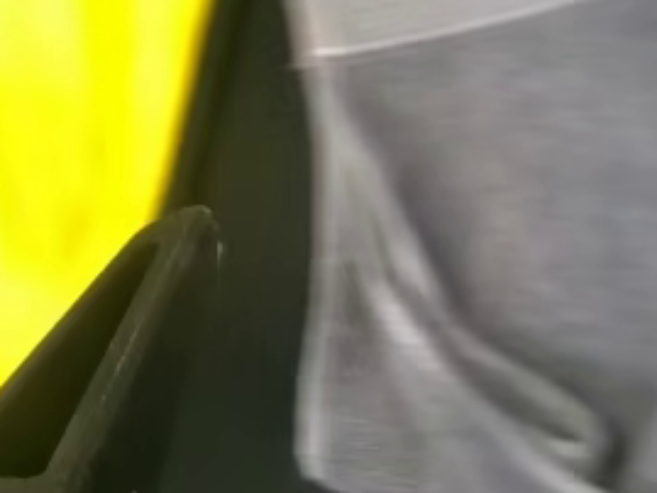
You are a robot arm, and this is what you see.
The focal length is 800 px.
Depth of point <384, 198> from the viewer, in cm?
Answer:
24.8 cm
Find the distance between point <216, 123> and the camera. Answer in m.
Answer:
0.276 m
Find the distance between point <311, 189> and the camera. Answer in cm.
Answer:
26.4 cm
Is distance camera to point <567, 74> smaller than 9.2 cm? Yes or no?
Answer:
no
